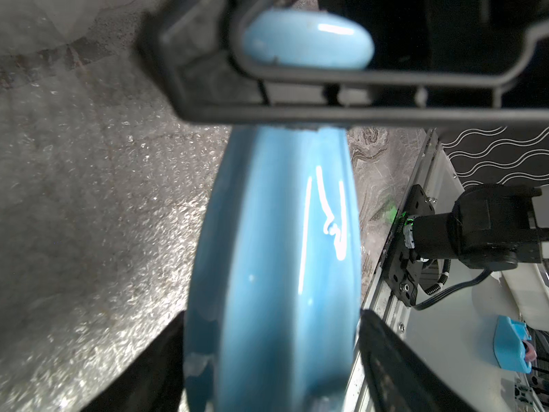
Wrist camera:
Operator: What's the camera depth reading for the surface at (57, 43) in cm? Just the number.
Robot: 16.1
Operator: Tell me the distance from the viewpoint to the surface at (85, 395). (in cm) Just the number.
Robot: 14.3
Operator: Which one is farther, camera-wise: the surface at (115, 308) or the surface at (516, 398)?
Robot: surface at (516, 398)
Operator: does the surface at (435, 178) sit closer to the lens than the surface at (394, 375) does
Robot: No.
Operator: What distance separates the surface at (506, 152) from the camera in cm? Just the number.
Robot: 46.9
